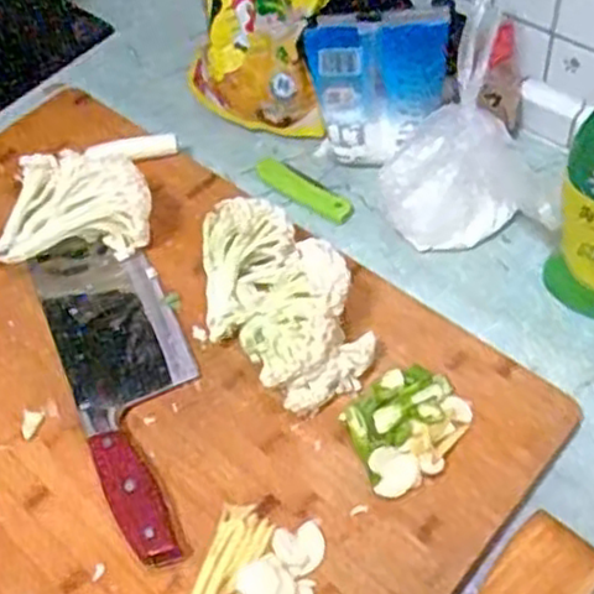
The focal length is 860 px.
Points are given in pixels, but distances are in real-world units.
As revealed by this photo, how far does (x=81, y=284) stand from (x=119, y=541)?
237 millimetres

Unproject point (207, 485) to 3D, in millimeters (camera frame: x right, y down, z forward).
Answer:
(-59, 125, 580)

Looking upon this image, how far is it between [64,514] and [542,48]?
52.5 cm

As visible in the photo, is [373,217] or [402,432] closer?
[402,432]

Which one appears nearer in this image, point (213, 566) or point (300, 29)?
point (213, 566)

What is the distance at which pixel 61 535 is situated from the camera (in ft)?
1.880

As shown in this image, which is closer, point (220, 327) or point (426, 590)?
point (426, 590)

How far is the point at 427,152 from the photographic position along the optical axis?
643 mm

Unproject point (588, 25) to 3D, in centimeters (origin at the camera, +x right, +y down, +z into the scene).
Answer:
(23.8, -22.1, 68.3)

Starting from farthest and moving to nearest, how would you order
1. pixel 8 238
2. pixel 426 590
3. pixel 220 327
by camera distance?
pixel 8 238 → pixel 220 327 → pixel 426 590

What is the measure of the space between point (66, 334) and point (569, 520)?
1.266 ft

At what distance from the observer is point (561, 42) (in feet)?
2.309

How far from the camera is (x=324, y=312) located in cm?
57.7

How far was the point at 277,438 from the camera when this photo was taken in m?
0.597

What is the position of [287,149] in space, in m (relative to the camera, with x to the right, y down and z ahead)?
(-0.009, -0.137, 0.787)

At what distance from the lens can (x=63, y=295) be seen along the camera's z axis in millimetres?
717

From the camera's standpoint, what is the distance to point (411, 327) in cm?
63.7

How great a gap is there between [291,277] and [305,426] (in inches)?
4.07

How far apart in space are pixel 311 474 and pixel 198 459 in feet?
0.254

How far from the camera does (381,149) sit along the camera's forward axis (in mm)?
747

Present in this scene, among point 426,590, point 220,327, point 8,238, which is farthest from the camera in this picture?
point 8,238

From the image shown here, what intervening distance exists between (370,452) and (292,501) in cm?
6.0

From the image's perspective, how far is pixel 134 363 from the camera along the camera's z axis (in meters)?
0.641
